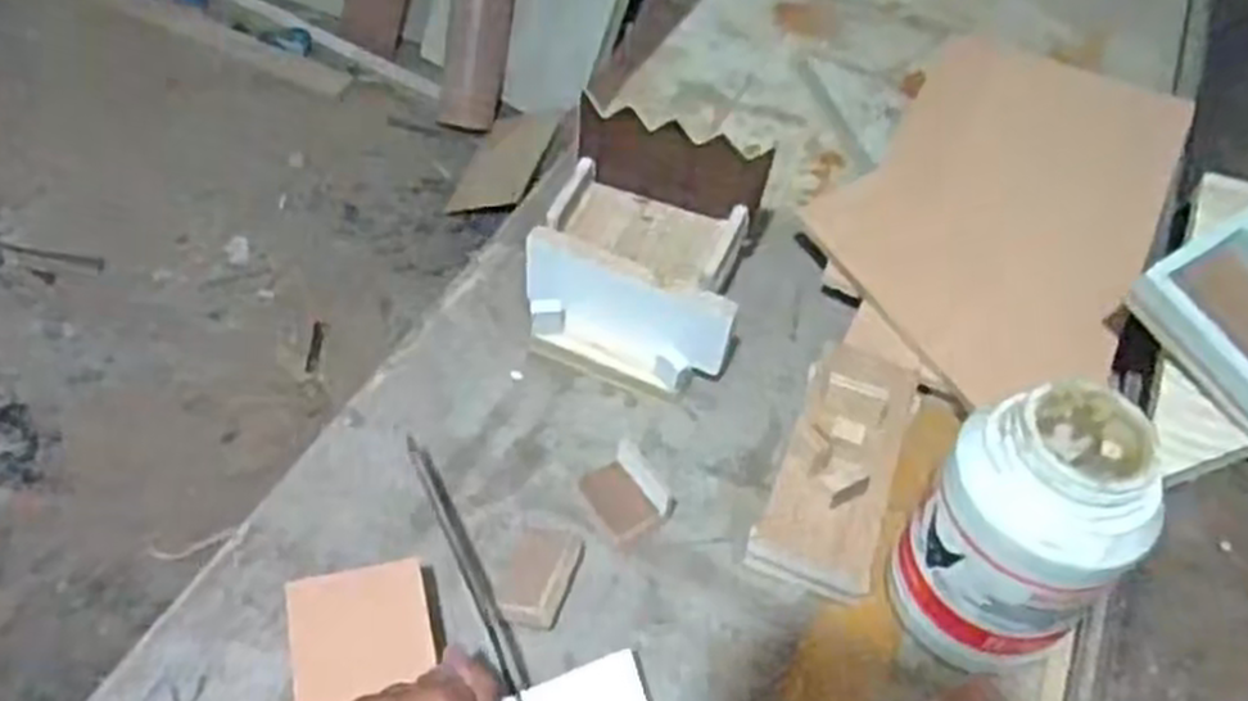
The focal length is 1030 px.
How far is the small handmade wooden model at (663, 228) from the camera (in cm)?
66.0
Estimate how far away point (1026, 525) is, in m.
0.47
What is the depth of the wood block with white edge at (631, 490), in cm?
58.5
